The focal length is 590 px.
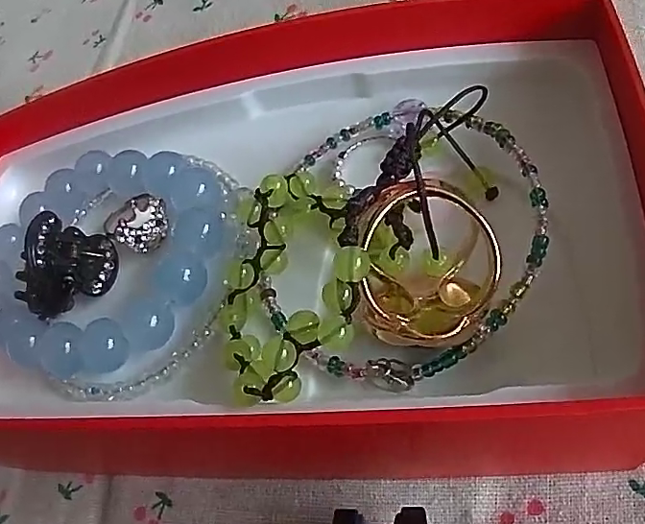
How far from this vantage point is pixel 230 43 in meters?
0.134

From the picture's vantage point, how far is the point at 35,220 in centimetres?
13.3

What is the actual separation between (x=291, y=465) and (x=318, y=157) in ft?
0.222

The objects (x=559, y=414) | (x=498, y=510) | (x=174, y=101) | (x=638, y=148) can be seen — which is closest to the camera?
(x=559, y=414)

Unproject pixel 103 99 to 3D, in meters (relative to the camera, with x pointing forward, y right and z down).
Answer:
(0.150, -0.060, -0.046)

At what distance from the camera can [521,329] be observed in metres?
0.099

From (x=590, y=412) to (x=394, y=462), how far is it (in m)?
0.045

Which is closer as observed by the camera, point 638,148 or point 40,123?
point 638,148

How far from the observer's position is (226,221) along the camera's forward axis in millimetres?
128

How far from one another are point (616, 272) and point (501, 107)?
0.046 metres

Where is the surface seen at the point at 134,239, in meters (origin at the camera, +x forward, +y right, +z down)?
(0.133, -0.043, -0.006)

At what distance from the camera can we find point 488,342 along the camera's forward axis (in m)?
0.100

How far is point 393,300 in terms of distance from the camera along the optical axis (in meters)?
0.103

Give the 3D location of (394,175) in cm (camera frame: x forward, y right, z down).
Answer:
(10.5, 1.3, -1.6)

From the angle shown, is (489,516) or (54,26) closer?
(489,516)

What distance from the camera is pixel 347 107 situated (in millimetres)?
137

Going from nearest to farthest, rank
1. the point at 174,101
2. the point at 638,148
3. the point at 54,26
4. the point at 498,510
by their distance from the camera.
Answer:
the point at 638,148 < the point at 498,510 < the point at 174,101 < the point at 54,26

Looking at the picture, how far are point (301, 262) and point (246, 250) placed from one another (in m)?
0.013

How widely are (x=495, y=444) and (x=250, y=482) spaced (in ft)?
0.233

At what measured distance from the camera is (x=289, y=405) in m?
0.106

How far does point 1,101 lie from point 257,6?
0.432 ft

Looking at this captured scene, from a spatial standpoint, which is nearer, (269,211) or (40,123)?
(269,211)

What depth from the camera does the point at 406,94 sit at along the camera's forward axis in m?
0.131
